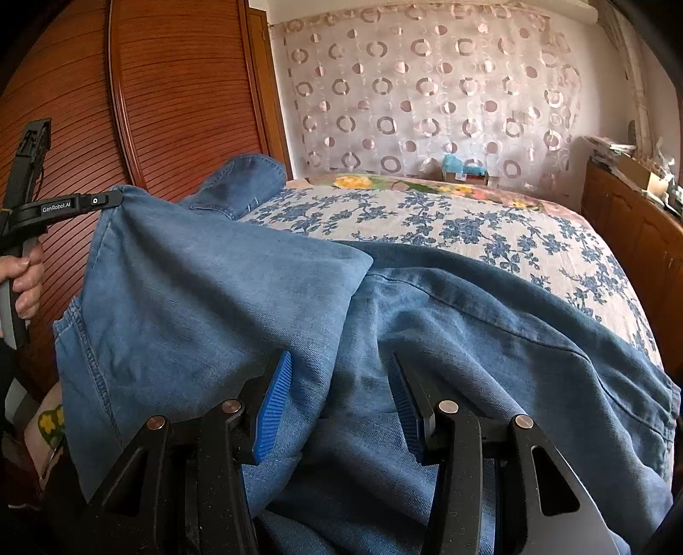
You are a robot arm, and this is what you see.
Looking at this photo, what's the depth of the spot at pixel [300, 367], in mm? Just the number.
120
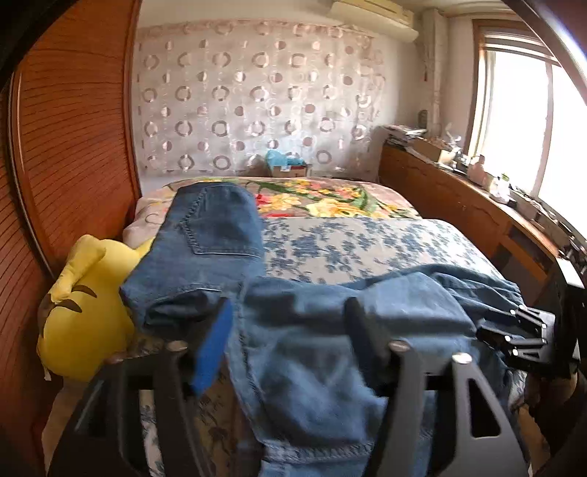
Looking at this photo, what's the depth of the spot at pixel [116, 327], in mm? Just the number.
322
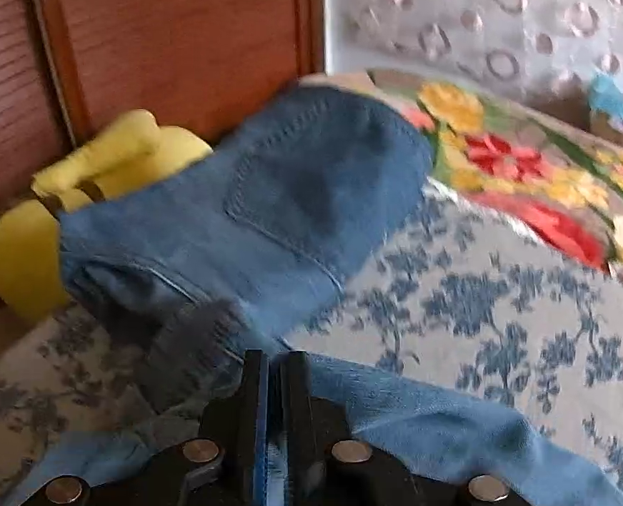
Looking at this photo, what's the depth of the spot at pixel [278, 164], in mm? Just the number.
337
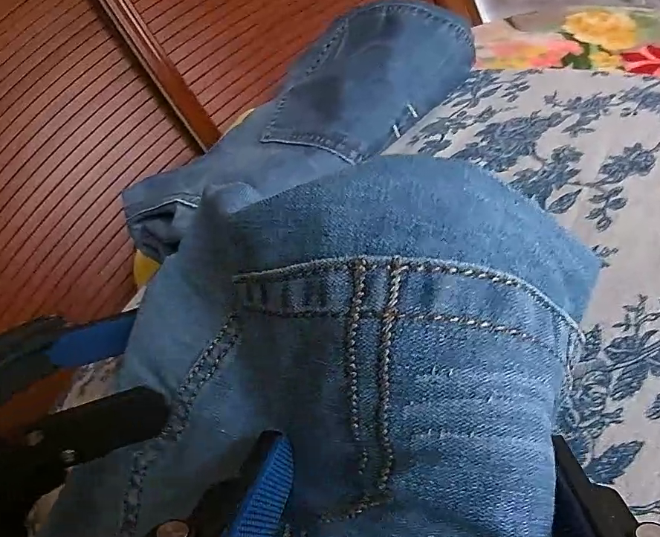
Looking at this photo, what's the depth of the spot at pixel [587, 224], in mm? Just the number.
172
